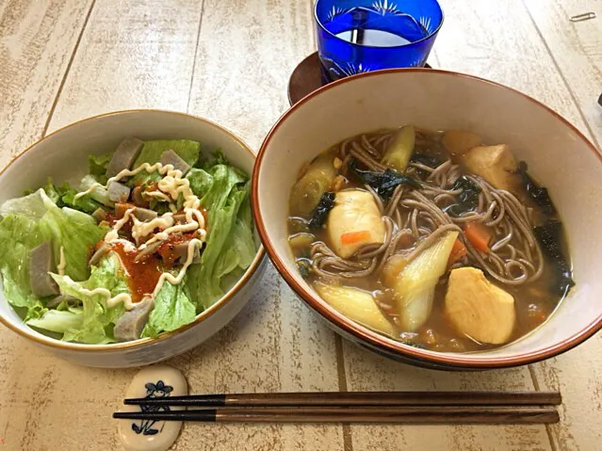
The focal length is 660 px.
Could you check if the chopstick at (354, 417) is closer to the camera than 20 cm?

no

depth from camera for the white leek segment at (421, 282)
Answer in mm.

338 mm

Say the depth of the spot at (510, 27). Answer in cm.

56.3 cm

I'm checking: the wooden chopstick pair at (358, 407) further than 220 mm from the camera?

yes

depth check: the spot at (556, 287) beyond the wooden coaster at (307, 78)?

no

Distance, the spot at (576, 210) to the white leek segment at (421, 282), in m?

0.097 m

